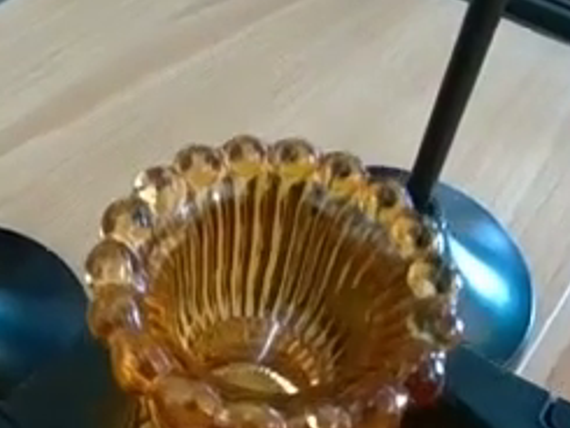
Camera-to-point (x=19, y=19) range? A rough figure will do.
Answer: roughly 243 mm
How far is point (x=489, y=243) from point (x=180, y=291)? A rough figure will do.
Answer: roughly 110 mm
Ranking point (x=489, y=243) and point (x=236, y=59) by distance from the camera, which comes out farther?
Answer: point (x=236, y=59)
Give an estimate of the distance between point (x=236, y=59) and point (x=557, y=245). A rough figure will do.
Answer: roughly 109 mm
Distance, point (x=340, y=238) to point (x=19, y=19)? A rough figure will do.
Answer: roughly 193 mm
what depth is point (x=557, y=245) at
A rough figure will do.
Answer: roughly 206 mm
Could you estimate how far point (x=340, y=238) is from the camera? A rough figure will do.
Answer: roughly 89 mm
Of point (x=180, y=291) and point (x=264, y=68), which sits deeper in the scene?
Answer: point (x=264, y=68)
